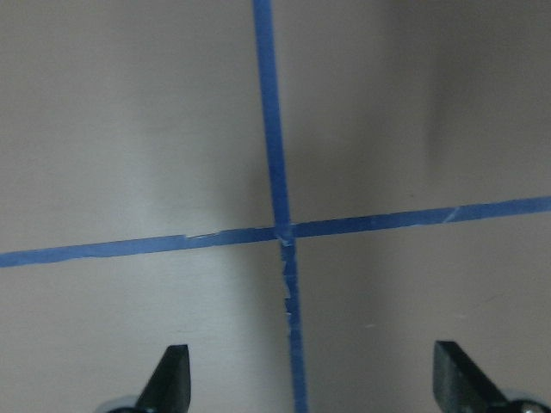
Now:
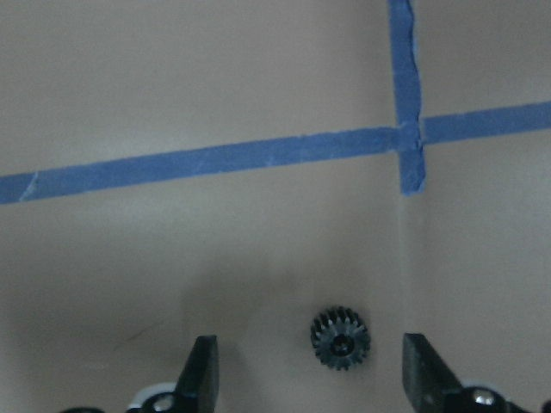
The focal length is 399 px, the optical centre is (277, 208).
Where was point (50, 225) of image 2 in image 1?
[457, 236]
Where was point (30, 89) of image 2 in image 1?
[464, 160]
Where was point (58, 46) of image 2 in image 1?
[486, 136]
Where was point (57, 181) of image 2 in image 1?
[467, 211]
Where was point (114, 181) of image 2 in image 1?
[499, 212]
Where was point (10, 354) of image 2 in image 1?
[416, 307]
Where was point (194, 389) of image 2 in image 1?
on the gripper
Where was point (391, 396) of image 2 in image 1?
out of view
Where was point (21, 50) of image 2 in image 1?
[464, 138]
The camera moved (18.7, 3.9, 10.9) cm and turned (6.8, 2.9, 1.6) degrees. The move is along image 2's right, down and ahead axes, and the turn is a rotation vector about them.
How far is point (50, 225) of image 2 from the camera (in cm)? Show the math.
Match in image 1: (457, 236)
Lens distortion: small
Without the rotation = (457, 236) rotated by (-6.8, -2.9, -1.6) degrees = (437, 278)
Disparity in x = 437 - 50 = 387 px
Pixels from centre = 437 - 277 = 160 px
Depth = (focal length · move right - pixels from centre · move ahead) / disparity = (399 · 18.7 - 160 · 10.9) / 387 = (7461.3 - 1744) / 387 = 5717.3 / 387 = 14.8 cm
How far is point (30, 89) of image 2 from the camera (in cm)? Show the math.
Match in image 1: (464, 160)
Lens distortion: small
Without the rotation = (464, 160) rotated by (-6.8, -2.9, -1.6) degrees = (438, 203)
Disparity in x = 438 - 30 = 408 px
Pixels from centre = 438 - 277 = 161 px
Depth = (focal length · move right - pixels from centre · move ahead) / disparity = (399 · 18.7 - 161 · 10.9) / 408 = (7461.3 - 1754.9) / 408 = 5706.4 / 408 = 14.0 cm
